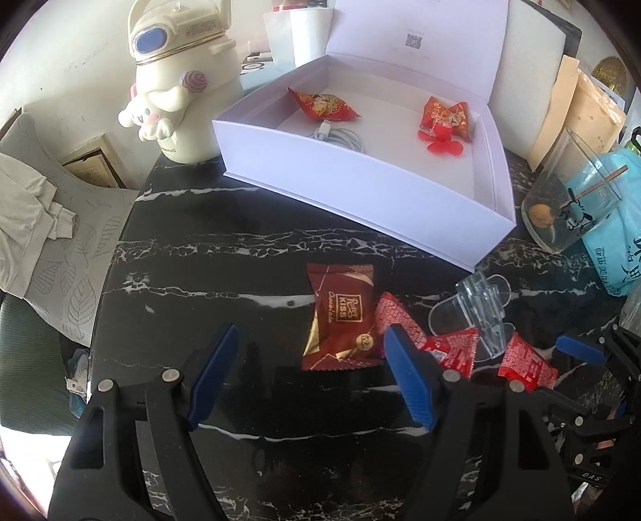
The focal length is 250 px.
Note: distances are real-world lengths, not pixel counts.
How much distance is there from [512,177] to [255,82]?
0.347m

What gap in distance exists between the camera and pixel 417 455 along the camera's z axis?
99mm

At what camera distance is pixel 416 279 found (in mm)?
155

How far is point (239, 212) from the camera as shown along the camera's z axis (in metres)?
0.182

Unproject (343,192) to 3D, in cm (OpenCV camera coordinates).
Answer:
(2.1, -4.4, 15.9)

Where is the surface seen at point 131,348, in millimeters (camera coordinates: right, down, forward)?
(-125, 63, 128)

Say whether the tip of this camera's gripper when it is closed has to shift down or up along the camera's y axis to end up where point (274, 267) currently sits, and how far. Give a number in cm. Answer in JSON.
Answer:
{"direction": "up", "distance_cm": 2.8}

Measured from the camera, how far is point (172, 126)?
14.7 cm

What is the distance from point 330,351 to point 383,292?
53 mm

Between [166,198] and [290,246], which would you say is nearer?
[290,246]

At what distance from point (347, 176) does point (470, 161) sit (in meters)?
0.178

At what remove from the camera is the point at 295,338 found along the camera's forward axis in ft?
0.451

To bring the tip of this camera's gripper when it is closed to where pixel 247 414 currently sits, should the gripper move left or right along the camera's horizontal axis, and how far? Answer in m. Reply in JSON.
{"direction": "left", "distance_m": 0.036}

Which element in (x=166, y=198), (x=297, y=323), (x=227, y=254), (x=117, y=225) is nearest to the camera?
(x=297, y=323)

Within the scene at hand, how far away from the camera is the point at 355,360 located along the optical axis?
0.119 m

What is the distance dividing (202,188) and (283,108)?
0.122m

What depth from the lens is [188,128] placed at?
16.4cm

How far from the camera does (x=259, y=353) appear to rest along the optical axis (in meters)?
0.132

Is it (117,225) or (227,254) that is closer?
(227,254)

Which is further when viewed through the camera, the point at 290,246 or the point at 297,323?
the point at 290,246

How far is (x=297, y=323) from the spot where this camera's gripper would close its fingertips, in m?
0.015

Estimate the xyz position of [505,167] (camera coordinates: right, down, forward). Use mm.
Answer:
(149, -69, 137)

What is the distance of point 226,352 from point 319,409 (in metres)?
0.063

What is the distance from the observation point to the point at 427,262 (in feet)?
0.528

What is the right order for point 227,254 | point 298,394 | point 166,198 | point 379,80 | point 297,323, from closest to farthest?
point 298,394, point 297,323, point 227,254, point 166,198, point 379,80

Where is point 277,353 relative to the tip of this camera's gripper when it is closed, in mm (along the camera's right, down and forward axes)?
(-20, 20, 2)

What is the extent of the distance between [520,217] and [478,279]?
0.135m
